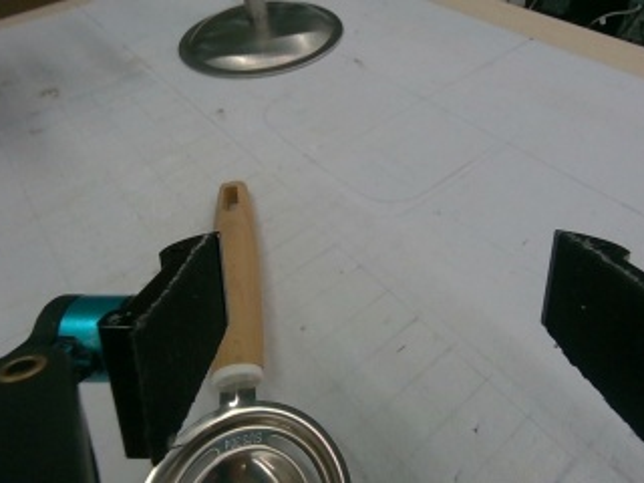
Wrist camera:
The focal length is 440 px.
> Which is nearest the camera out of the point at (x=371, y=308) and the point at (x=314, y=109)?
The point at (x=371, y=308)
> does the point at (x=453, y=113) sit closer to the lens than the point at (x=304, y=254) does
No
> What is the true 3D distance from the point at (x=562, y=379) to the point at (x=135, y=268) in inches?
Approx. 8.0in
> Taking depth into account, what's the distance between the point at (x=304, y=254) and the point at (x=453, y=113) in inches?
Approx. 6.0in
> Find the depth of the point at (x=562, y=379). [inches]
Approx. 6.6in
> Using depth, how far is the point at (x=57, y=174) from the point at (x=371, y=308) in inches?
Approx. 9.0in
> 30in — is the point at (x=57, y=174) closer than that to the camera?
Yes
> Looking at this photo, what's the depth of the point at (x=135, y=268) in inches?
Approx. 9.0in
